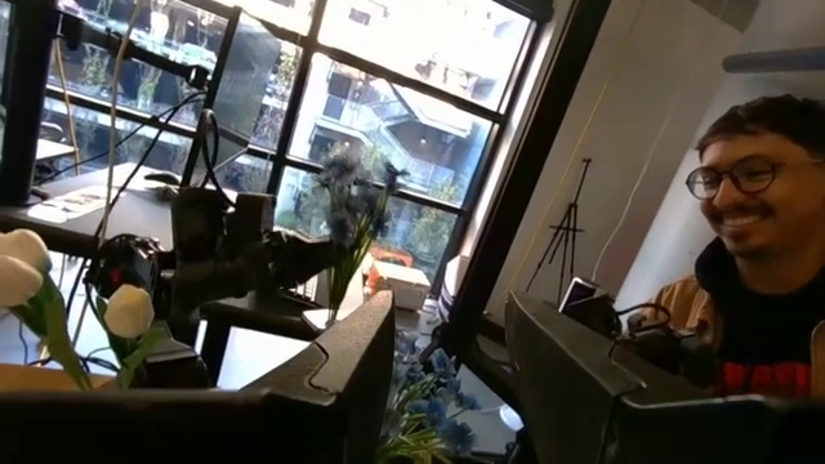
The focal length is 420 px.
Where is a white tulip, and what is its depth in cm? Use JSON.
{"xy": [130, 311], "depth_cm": 33.2}
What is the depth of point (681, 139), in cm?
318.9
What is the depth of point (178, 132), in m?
2.743
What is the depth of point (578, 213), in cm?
344.6
